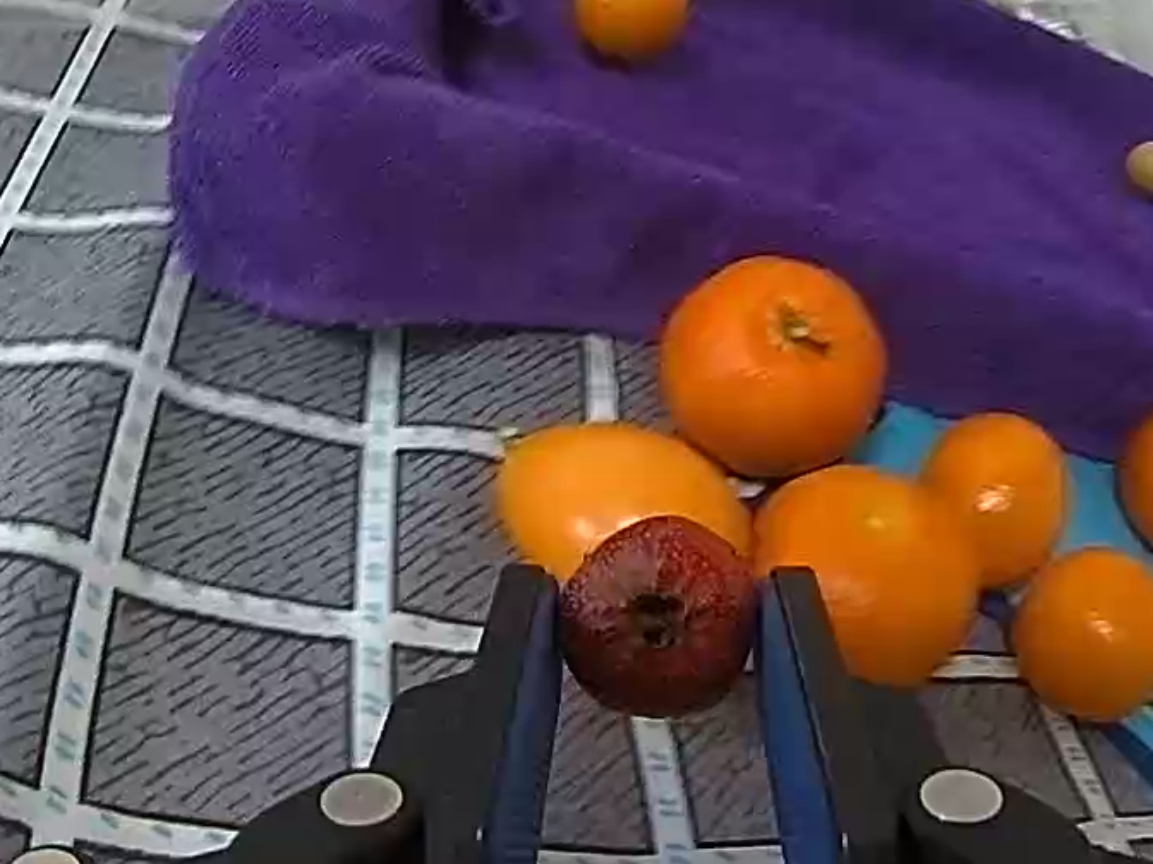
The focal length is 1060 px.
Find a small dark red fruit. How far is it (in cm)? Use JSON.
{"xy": [659, 619], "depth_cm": 10.9}
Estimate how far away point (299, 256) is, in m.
0.180
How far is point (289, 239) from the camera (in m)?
0.178
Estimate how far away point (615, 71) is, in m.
0.299
